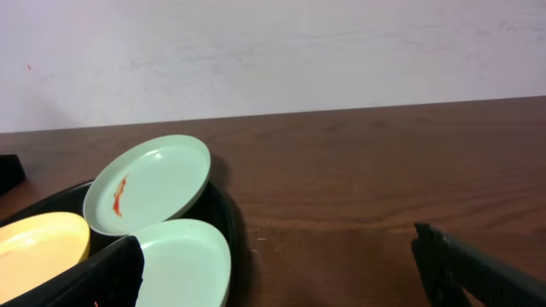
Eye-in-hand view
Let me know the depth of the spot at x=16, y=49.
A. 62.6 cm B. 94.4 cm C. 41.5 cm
A
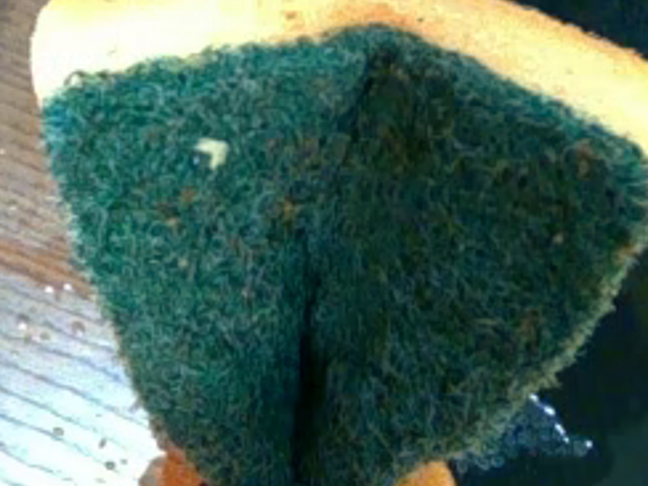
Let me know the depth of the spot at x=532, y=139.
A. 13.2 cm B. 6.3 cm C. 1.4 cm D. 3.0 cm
B
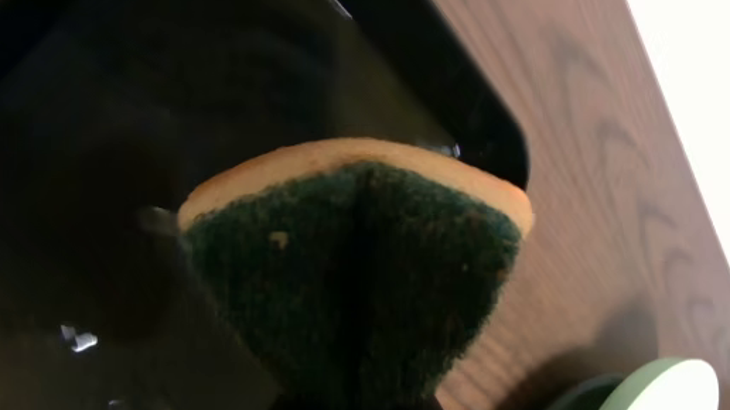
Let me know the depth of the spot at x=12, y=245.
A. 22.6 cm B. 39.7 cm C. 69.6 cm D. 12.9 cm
D
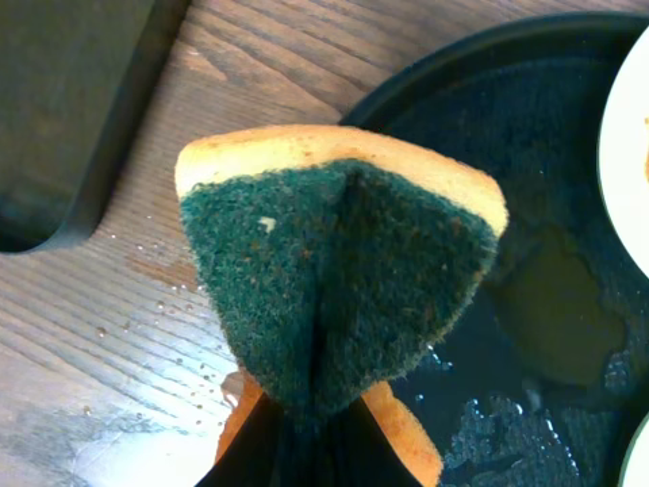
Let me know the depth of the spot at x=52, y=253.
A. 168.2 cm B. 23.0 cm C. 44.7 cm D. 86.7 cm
B
